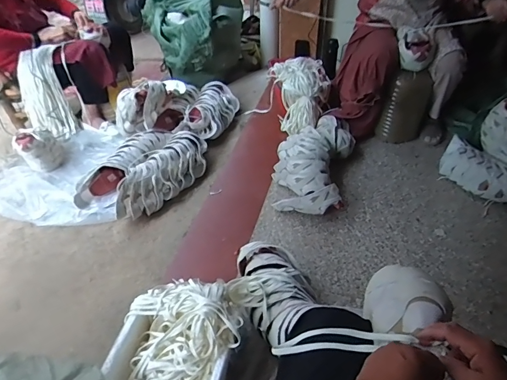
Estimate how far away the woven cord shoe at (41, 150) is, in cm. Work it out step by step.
Opposite edges: (12, 147), (63, 147)
Real size across the view ≈ 22.3 cm
Size in pixels = 63 - 12 = 51 px
Focal length ≈ 360 px
Distance = focal length · real size / size in pixels = 360 · 22.3 / 51 = 157.4 cm
